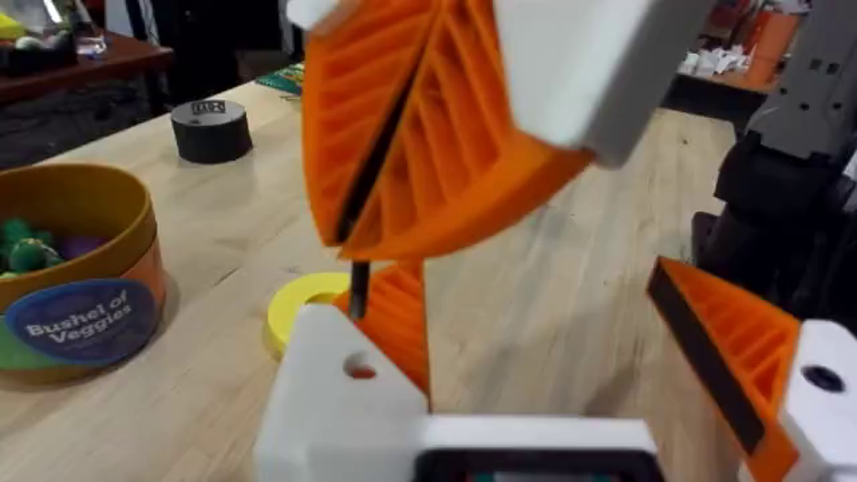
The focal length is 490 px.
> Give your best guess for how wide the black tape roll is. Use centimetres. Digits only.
8.1
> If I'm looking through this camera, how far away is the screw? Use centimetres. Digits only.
12.3
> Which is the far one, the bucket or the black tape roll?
black tape roll
